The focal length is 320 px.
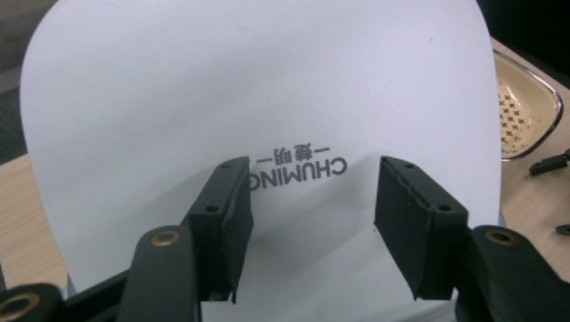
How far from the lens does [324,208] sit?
14.2 centimetres

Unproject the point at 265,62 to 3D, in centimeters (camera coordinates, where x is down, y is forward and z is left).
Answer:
(-3.8, 12.2, 0.7)

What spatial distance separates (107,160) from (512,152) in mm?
352

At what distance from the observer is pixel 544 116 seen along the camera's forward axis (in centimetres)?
33.3

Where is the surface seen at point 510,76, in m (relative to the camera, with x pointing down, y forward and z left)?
(-0.097, 0.365, -0.260)

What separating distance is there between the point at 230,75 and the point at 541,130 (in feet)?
1.117

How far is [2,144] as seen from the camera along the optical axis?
1.205 metres

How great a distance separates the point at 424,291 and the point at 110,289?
7.0cm

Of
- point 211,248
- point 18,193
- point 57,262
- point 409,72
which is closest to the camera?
point 211,248

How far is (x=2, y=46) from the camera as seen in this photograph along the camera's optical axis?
4.871ft

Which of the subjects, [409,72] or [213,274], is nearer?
[213,274]

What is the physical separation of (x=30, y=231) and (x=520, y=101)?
590mm

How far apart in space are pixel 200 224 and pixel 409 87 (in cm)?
10.5

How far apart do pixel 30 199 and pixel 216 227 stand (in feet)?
1.468

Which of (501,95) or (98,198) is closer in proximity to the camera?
(98,198)

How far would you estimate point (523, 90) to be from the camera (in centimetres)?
35.6

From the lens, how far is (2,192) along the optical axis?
1.322 feet

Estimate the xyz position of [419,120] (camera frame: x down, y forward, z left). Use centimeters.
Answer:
(-1.7, 13.6, -5.8)

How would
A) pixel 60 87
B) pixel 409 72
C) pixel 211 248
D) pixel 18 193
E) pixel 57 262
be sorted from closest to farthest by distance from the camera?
pixel 211 248 → pixel 60 87 → pixel 409 72 → pixel 57 262 → pixel 18 193

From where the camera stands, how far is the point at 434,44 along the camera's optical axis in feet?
0.443

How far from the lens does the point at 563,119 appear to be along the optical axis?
483mm

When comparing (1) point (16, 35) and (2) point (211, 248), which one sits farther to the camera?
(1) point (16, 35)

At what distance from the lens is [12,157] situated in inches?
46.28
